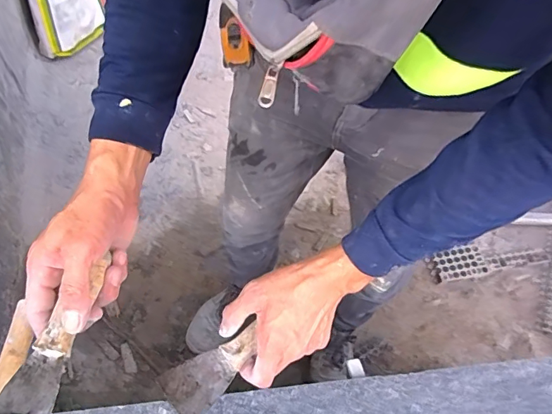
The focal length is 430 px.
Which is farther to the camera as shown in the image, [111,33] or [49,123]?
[49,123]

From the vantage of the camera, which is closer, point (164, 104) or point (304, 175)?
point (164, 104)

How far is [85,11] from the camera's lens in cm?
159.2

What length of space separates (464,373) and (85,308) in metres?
0.51

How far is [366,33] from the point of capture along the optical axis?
0.820 feet

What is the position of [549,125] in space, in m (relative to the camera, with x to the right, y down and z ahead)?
(0.187, -0.053, 0.361)

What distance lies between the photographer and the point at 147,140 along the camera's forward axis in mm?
388

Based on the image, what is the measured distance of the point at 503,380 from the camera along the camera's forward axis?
2.042 ft

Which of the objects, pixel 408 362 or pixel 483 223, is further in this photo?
pixel 408 362

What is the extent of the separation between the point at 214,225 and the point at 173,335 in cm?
35.8

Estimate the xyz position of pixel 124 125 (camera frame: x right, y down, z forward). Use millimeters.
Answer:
(-133, -70, 369)

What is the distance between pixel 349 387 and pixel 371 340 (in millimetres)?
709

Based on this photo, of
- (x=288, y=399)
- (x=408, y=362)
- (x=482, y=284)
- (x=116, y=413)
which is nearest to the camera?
(x=116, y=413)

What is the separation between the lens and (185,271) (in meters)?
1.22

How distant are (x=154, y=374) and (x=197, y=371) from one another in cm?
71.1

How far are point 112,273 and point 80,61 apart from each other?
1.58 m

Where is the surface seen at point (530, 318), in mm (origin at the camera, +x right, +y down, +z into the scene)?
(736, 342, 1428)

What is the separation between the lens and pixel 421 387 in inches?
23.20

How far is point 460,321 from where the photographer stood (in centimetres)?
134.6

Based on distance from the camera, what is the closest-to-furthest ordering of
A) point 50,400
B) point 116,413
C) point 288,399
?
point 50,400
point 116,413
point 288,399

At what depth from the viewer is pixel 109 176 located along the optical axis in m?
0.36

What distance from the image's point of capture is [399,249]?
0.42 metres

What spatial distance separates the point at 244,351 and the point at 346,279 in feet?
0.43
